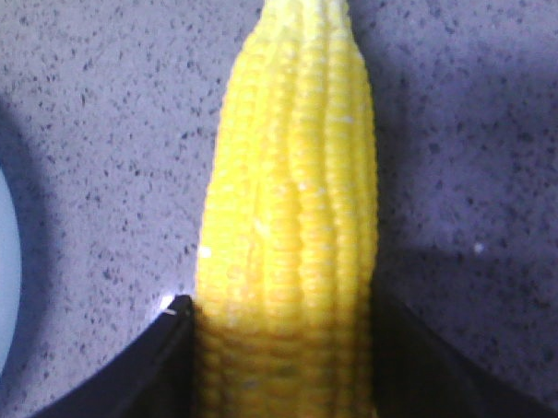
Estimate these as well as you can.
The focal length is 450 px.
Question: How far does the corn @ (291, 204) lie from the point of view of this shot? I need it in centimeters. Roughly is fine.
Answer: Depth: 10 centimeters.

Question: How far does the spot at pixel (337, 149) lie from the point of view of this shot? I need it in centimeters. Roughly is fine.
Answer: Depth: 11 centimeters.

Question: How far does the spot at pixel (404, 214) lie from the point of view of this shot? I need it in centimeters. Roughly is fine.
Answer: Depth: 14 centimeters.

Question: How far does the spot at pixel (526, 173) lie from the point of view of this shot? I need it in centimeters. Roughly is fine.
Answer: Depth: 13 centimeters.

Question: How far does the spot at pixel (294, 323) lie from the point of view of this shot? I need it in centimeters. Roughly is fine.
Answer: Depth: 10 centimeters.

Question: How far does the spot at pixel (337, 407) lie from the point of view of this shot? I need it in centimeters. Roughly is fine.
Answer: Depth: 10 centimeters.

